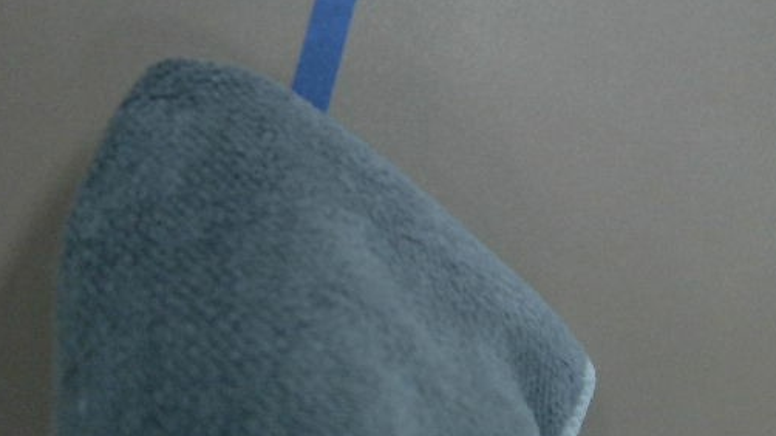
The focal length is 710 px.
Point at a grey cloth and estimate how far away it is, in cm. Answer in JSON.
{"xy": [306, 373], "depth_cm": 11.9}
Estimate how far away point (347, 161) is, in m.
0.151
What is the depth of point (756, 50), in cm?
22.6
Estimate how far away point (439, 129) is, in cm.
18.7
